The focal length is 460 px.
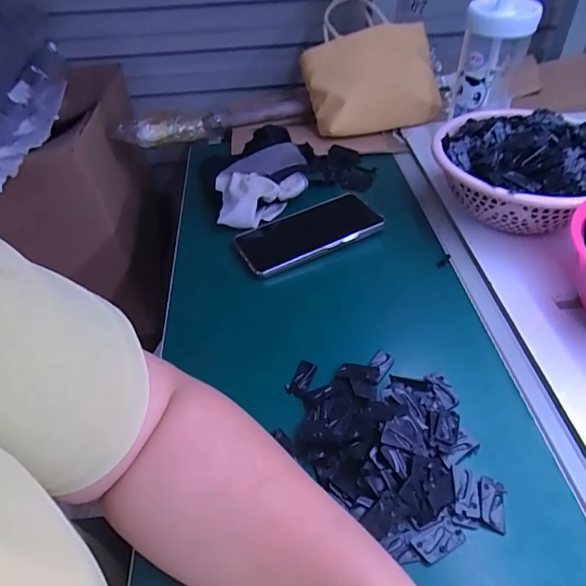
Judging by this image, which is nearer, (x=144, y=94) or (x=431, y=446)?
(x=431, y=446)

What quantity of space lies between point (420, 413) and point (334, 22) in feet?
2.070

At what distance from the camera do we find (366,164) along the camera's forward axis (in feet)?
2.072

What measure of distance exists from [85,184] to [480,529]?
2.124 ft

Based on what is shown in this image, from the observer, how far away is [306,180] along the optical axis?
57.3 cm

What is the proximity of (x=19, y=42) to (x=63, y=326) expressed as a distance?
0.678 meters

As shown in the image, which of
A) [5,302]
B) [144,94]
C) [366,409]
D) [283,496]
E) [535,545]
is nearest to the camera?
[5,302]

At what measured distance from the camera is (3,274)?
0.194 metres

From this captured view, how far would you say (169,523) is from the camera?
9.91 inches

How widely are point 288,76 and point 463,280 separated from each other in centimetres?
63.1

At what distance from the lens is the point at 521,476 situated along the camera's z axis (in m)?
0.325

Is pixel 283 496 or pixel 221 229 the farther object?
pixel 221 229

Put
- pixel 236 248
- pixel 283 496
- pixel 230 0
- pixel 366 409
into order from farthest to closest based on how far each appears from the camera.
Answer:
pixel 230 0, pixel 236 248, pixel 366 409, pixel 283 496

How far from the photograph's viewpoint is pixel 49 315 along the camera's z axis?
0.218 metres

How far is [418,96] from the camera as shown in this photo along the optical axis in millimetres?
644

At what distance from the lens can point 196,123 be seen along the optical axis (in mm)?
711

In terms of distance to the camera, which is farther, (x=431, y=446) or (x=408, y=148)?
(x=408, y=148)

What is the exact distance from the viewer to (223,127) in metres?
0.749

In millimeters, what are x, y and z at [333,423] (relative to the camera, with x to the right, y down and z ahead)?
(31, 99, 350)

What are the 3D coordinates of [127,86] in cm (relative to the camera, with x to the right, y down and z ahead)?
(-31.7, -39.6, 88.1)

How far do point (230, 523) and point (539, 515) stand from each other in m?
0.211

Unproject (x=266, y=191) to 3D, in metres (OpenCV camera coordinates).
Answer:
(-0.030, -0.118, 0.533)

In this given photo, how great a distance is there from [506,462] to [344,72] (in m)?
0.513
